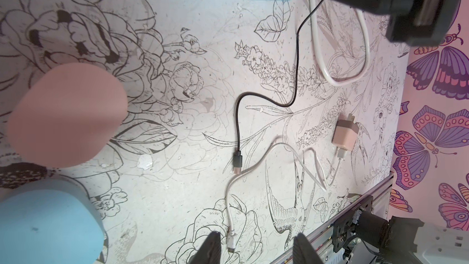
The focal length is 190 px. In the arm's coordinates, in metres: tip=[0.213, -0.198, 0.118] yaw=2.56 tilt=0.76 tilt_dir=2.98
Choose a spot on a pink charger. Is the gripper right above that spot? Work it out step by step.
Pink charger: at (67, 116)
Going straight down, the gripper lands at: (182, 177)
Error right in the image ~ -0.067 m
Error up in the image ~ 0.059 m
Image right, in the arm's axes = (cos(yaw), sin(yaw)) = (cos(2.56), sin(2.56)) = (-0.836, 0.549)
Image up, in the arm's axes = (-sin(yaw), cos(yaw)) = (-0.549, -0.836)
Move = error right * image right + error up * image up = -0.067 * (-0.836, 0.549) + 0.059 * (-0.549, -0.836) = (0.024, -0.086) m
Goal = tip + move = (0.213, -0.198) + (0.024, -0.086) = (0.237, -0.284) m
Length of the move = sqrt(0.024**2 + (-0.086)**2) = 0.089 m
Lined up (within 0.02 m)? 0.089 >= 0.02, so no
